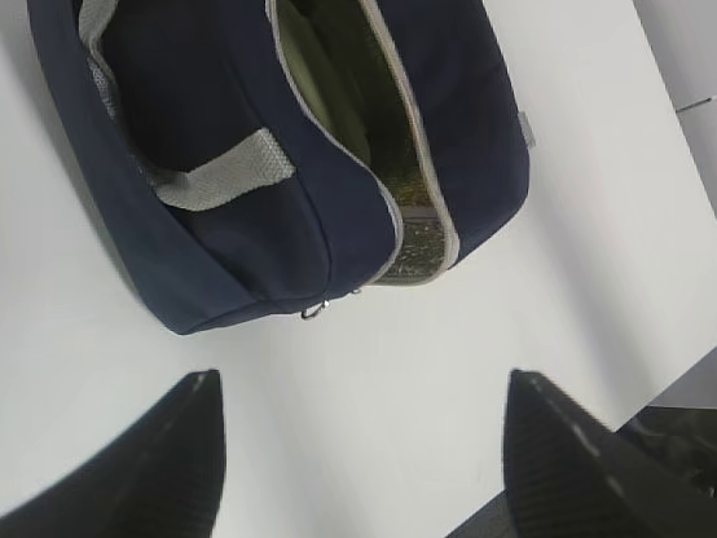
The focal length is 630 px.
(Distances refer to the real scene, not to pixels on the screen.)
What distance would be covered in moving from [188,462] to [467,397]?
44.2cm

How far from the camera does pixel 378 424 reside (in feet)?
1.571

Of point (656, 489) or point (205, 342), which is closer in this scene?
point (656, 489)

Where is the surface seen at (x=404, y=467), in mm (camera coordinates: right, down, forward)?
(34, 149, 486)

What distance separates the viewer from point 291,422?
1.460 ft

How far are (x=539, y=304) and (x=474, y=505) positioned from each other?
0.175m

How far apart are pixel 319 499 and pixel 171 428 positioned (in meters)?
0.382

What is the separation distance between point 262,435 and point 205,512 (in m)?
0.333

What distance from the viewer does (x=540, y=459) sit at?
0.331 feet

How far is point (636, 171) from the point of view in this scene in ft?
2.146

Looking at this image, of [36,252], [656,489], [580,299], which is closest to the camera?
[656,489]

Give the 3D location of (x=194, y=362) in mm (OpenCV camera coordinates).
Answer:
(-105, 60, 408)

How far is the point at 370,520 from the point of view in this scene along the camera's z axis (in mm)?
468

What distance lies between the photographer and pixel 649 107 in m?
0.679

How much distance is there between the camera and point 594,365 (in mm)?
587

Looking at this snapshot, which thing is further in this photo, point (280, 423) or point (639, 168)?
point (639, 168)

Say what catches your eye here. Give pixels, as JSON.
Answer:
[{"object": "green-lidded lunch box", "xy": [309, 70]}]

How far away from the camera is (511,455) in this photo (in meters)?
0.115
